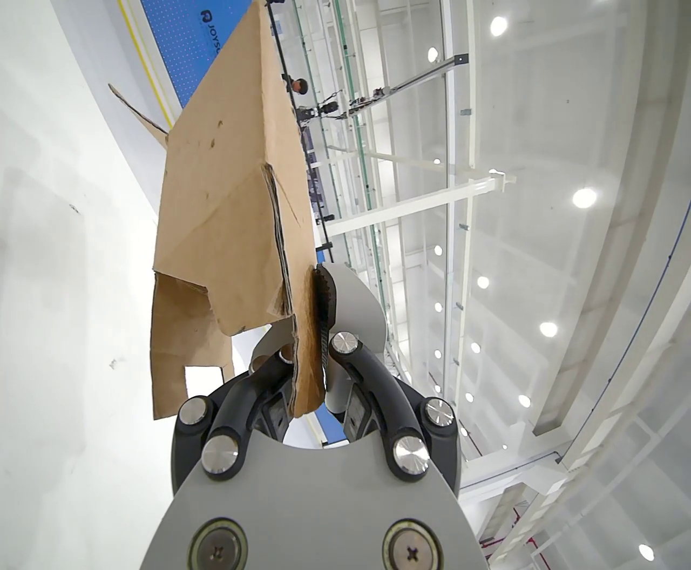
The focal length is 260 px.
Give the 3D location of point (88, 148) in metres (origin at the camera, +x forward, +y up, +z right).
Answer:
(0.313, 0.157, -0.290)

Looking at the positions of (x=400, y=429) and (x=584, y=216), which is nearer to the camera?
(x=400, y=429)

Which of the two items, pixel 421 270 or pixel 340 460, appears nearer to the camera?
pixel 340 460

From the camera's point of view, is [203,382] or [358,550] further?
[203,382]

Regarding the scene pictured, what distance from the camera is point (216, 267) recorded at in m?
0.101

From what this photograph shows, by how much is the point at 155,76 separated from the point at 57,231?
101.13 inches

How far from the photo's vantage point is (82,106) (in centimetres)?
31.5

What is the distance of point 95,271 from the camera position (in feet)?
0.911

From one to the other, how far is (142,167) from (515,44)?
436.2 centimetres

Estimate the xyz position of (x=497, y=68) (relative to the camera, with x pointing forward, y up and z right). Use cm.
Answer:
(324.8, 277.0, 228.1)

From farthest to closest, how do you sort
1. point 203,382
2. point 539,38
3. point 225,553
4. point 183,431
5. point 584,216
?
1. point 584,216
2. point 539,38
3. point 203,382
4. point 183,431
5. point 225,553

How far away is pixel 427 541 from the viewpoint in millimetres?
48

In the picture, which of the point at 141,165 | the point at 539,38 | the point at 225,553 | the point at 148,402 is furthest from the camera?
the point at 539,38

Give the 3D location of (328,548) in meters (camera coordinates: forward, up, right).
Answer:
(0.048, -0.052, 0.001)

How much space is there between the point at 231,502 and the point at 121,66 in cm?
254.1

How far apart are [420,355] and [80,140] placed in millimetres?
7512

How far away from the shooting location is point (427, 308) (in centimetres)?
645.1

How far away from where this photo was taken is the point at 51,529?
6.21 inches

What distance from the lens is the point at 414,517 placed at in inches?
2.02

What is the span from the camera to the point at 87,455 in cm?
20.8

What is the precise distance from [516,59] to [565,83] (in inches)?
27.01

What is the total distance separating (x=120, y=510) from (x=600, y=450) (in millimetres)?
7352

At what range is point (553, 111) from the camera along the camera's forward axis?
117.37 inches
